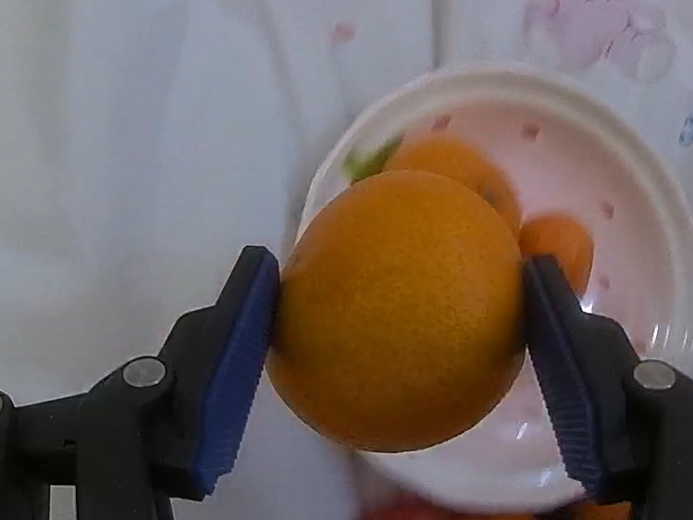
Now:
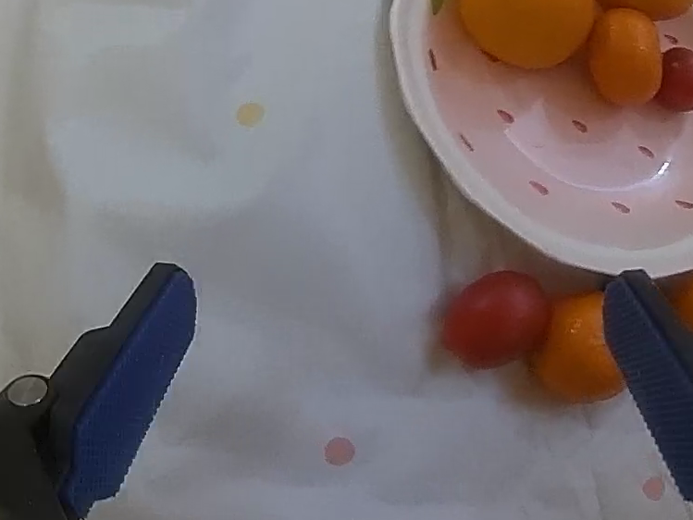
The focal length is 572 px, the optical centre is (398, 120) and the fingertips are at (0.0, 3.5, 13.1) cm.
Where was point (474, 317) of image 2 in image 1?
out of view
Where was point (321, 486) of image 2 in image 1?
out of view
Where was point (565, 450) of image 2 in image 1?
out of view
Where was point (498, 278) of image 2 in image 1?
[408, 507]
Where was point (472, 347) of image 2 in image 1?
out of view
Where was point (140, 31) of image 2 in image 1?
[31, 286]
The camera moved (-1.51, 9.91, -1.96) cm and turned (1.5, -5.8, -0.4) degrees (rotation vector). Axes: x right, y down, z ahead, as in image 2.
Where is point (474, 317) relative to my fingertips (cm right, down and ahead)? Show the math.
Same point in image 1: out of view, so can't triangulate
Depth by eye ≈ 18.7 cm
Right of the camera ≈ 2.6 cm
Down from the camera ≈ 6.7 cm
Offset = (right, down, depth) - fingertips = (2.6, 6.7, 18.7) - (0.0, 3.5, 13.1) = (2.6, 3.2, 5.6) cm
Is that point where the fingertips would close? no
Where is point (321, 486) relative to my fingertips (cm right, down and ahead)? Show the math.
Same point in image 1: out of view, so can't triangulate
Depth by eye ≈ 16.1 cm
Right of the camera ≈ -2.6 cm
Down from the camera ≈ 12.2 cm
Offset = (right, down, depth) - fingertips = (-2.6, 12.2, 16.1) - (0.0, 3.5, 13.1) = (-2.6, 8.7, 3.0) cm
Is that point where the fingertips would close? no
